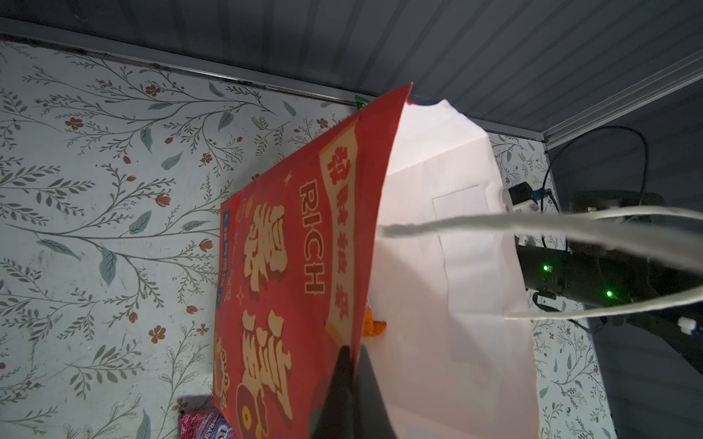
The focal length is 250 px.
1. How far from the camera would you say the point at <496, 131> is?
58.6 centimetres
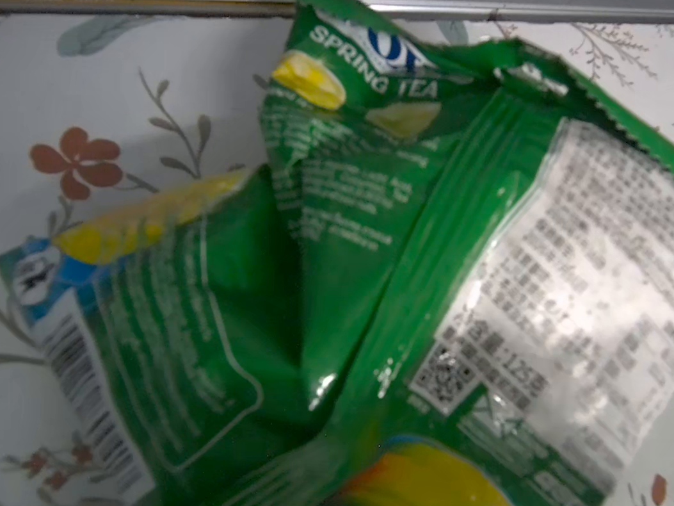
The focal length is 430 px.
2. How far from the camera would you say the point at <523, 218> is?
7.0 centimetres
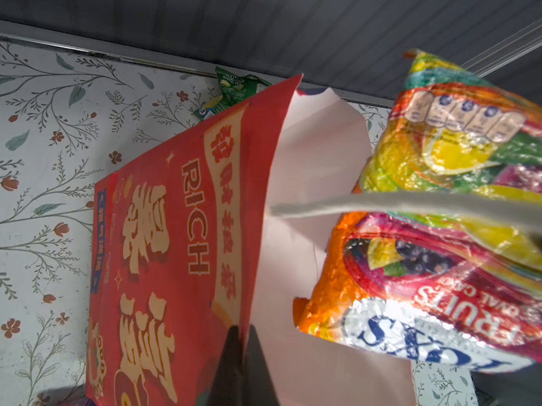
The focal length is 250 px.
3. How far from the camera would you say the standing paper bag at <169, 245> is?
12.3 centimetres
